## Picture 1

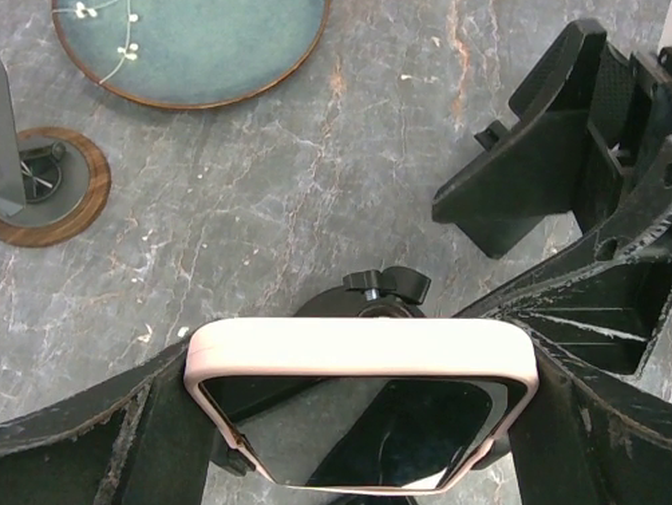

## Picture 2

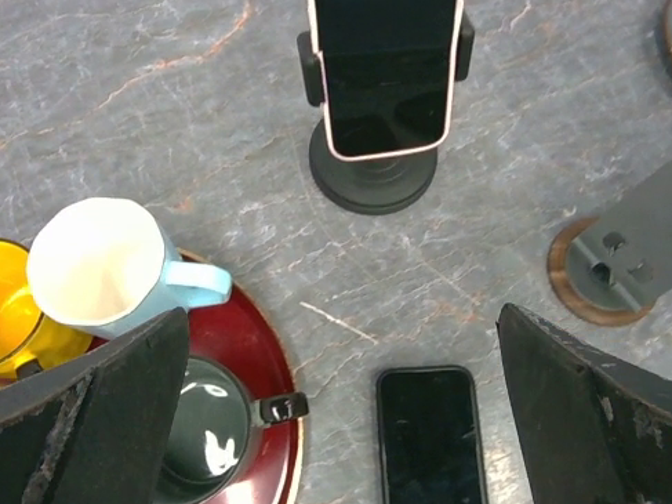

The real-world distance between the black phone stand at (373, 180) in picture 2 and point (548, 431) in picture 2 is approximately 35.5 cm.
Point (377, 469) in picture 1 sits 15.4 cm from the camera.
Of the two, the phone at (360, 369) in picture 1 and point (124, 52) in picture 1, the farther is point (124, 52) in picture 1.
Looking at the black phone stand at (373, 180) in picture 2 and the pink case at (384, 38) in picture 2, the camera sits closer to the pink case.
